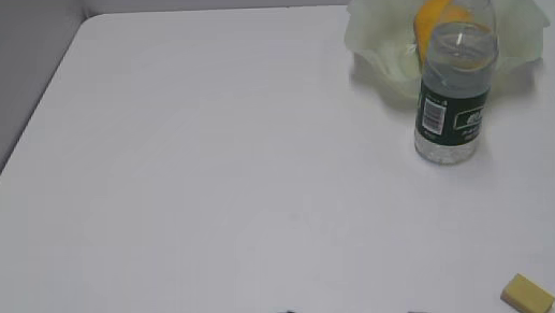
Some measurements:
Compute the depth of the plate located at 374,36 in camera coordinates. Roughly 59.2 centimeters.
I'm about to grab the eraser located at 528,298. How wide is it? Best guess: 2.3 centimeters.
